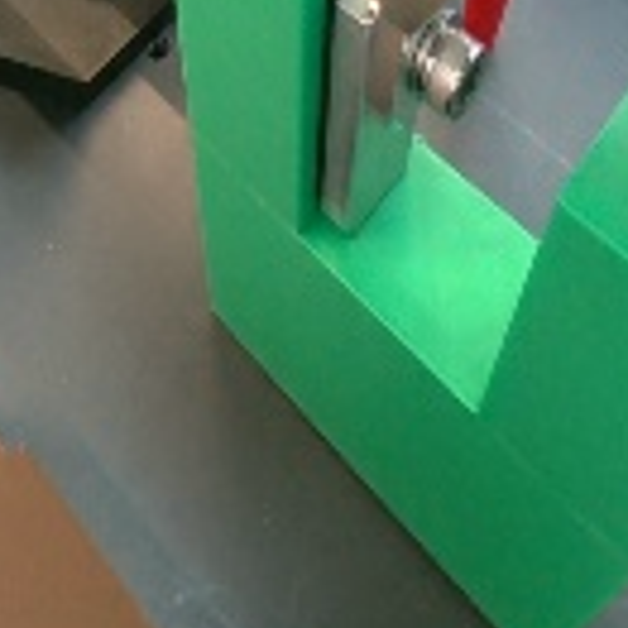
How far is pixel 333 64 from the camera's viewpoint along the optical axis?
12.0 centimetres

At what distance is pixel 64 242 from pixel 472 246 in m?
0.11

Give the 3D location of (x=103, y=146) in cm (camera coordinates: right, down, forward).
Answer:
(-6.2, -3.7, 21.4)

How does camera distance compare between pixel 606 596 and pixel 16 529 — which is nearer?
pixel 16 529

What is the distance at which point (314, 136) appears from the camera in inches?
5.14

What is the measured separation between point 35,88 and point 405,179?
0.353 feet

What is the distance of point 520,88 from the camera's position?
0.769 feet

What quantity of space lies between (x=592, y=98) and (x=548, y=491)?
0.14 m

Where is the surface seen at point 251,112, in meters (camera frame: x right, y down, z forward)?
(-0.011, -0.027, 0.134)

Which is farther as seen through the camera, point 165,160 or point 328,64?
point 165,160

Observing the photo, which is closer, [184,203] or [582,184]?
[582,184]

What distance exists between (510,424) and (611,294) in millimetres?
36

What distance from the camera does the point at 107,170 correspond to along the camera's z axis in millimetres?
212

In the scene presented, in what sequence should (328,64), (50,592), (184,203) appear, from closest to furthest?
(50,592), (328,64), (184,203)

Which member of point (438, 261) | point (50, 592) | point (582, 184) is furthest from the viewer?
point (438, 261)

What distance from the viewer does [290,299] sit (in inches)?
6.41

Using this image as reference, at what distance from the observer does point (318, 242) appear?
14.6 centimetres

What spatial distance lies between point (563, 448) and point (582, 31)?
0.16 metres

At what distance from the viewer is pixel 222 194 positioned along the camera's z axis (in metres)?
0.16

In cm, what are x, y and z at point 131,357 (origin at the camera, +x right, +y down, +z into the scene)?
(-4.7, 0.8, 19.2)

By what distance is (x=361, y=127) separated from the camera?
0.12 meters

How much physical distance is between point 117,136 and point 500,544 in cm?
13.5

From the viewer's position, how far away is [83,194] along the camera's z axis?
0.683 ft
